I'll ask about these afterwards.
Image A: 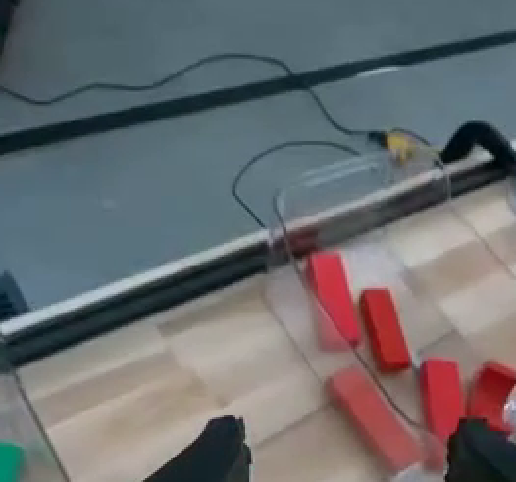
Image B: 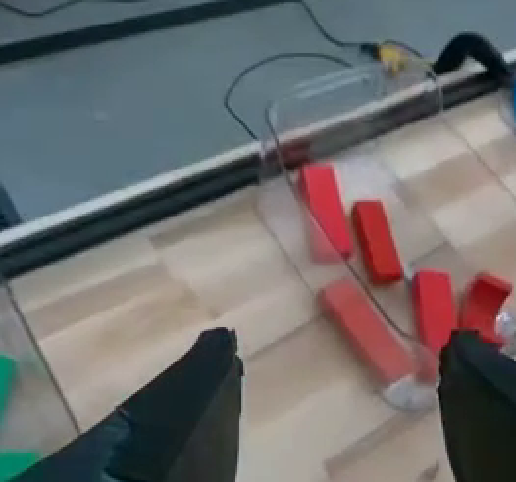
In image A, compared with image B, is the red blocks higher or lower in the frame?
Lower.
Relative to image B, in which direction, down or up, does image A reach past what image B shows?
Up.
